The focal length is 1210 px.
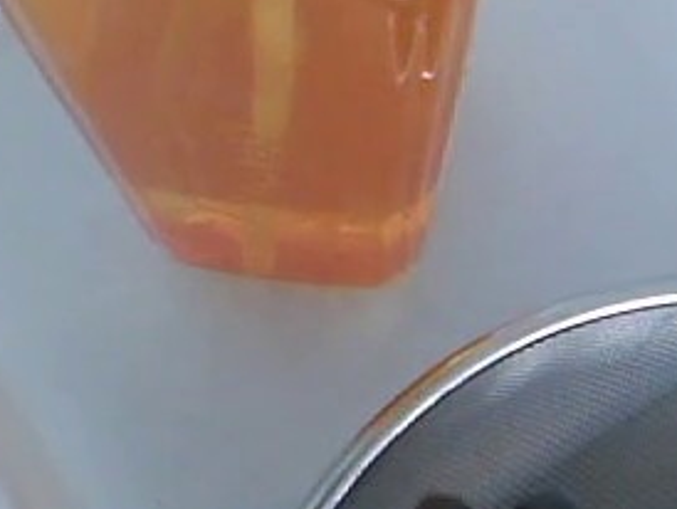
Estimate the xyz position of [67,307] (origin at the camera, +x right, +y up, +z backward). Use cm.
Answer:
(-6.8, -1.4, -32.6)

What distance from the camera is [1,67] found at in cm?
34.2

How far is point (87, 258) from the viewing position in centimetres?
32.9

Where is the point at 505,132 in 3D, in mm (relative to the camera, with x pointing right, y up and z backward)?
(46, 34, -336)

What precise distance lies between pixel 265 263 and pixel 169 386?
4.3 centimetres

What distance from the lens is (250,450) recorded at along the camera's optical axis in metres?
0.315

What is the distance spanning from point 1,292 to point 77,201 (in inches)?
1.18

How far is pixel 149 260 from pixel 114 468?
0.176 ft

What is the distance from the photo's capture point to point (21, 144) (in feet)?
1.105

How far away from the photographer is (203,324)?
32.4 cm

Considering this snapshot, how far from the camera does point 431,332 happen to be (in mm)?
322

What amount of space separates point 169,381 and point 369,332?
52 mm

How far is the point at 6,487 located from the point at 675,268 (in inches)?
7.11

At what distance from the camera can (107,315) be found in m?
0.325

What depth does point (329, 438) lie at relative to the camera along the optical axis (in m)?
0.315

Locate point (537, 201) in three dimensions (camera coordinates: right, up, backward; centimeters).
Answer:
(5.4, 1.5, -33.1)

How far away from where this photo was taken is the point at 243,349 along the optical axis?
0.322m
